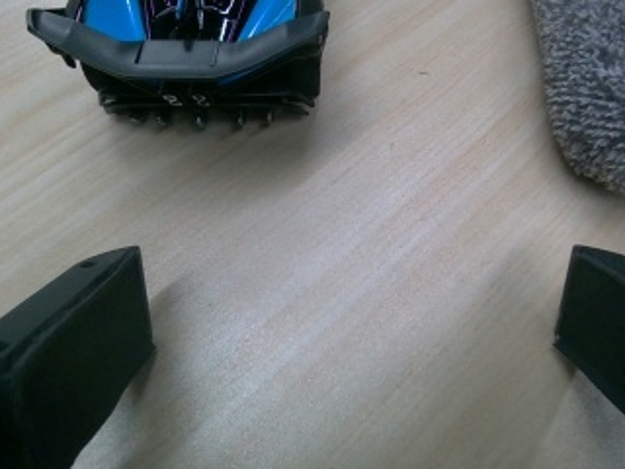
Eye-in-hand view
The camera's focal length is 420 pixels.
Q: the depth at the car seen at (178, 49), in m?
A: Depth: 0.10 m.
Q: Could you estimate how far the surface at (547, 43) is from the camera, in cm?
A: About 13 cm from the camera.
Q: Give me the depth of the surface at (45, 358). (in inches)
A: It's roughly 2 in from the lens.
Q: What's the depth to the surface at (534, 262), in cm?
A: 11 cm.
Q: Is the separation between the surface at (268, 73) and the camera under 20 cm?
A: yes
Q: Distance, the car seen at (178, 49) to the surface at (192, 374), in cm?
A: I get 7 cm.
